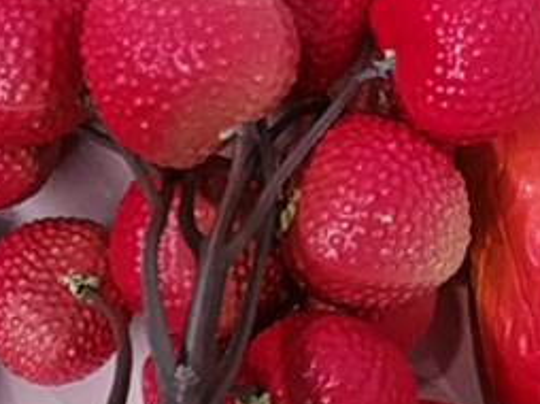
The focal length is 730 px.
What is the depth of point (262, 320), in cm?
13.8
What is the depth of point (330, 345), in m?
0.123
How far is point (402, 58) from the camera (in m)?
0.128
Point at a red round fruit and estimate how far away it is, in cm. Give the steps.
Location: (52, 339)
Edge pixels: (29, 224), (65, 384)
Size in the image = sqrt((65 - 29)^2 + (384 - 224)^2) = 164 px
True size ≈ 3.6 cm
Distance = focal length * true size / size in the image = 730 * 3.6 / 164 = 16.0 cm
